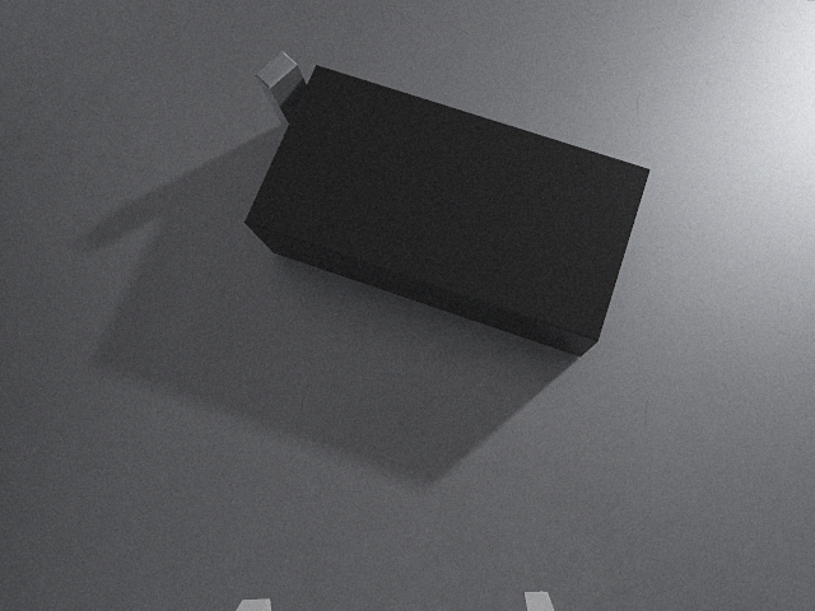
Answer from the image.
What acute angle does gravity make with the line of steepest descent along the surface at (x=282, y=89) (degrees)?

0

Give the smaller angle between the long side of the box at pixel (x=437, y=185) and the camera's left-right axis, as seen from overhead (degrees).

20

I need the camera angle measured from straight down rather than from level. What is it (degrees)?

15

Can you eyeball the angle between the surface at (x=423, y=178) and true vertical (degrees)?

90

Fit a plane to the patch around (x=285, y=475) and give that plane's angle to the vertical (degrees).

90

